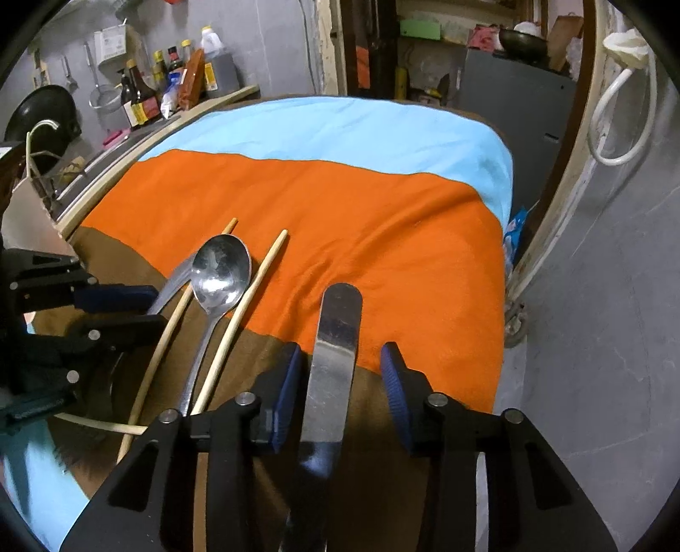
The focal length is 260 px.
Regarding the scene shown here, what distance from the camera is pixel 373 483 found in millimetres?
83

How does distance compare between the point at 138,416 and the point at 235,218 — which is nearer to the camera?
the point at 138,416

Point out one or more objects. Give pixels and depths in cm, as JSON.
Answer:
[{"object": "cloth", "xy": [361, 212], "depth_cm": 17.2}]

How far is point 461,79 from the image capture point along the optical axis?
2.093 feet

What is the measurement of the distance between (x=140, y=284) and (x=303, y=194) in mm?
142

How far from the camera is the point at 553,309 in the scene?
2.165ft

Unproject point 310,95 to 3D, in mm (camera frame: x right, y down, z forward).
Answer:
(-40, -276, 311)

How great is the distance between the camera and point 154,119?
57.1cm

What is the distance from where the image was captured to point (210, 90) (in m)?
0.54

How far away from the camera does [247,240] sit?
0.17m

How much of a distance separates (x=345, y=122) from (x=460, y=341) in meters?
0.25

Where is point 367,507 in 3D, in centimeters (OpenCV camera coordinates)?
(1.2, 9.0, 7.6)

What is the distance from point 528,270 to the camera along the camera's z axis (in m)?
0.76

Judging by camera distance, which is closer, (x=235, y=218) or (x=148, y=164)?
(x=235, y=218)

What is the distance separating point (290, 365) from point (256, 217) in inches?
4.79

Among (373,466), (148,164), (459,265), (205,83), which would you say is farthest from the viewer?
(205,83)

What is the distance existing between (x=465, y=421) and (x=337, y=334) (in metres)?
0.07

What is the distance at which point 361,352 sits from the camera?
0.391 ft
